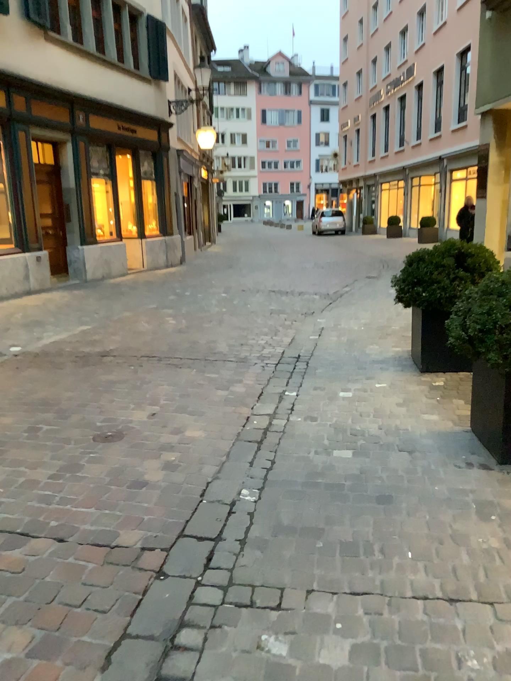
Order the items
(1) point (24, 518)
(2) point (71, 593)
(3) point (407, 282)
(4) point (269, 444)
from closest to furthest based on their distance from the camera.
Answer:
(2) point (71, 593) → (1) point (24, 518) → (4) point (269, 444) → (3) point (407, 282)

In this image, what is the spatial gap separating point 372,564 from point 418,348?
2707 millimetres

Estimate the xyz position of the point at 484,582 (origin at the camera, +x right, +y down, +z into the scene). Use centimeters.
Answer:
(78, 85, 191)

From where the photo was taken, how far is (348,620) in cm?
178

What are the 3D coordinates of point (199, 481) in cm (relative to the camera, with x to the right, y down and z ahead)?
(-27, 72, 274)

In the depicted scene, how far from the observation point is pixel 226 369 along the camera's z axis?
4.55 meters

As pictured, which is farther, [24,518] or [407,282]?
[407,282]

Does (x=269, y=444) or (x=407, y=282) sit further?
(x=407, y=282)

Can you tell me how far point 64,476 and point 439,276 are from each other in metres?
2.91

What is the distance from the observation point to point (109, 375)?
14.4 feet

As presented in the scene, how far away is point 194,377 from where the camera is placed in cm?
433

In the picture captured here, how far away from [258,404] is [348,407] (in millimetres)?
600

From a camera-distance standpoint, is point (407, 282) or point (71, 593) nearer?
point (71, 593)

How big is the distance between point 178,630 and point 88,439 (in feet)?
5.31

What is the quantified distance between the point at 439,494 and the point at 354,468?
458mm

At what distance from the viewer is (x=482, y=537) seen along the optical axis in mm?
2172

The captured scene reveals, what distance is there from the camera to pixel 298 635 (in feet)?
5.67

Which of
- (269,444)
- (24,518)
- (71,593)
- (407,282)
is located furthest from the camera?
(407,282)

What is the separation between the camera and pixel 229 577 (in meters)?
2.02

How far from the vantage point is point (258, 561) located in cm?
211

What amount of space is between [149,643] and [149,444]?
1477 mm

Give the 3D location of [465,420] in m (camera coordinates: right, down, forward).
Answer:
(1.26, 0.52, 3.36)

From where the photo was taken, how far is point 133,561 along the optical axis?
2.11 meters
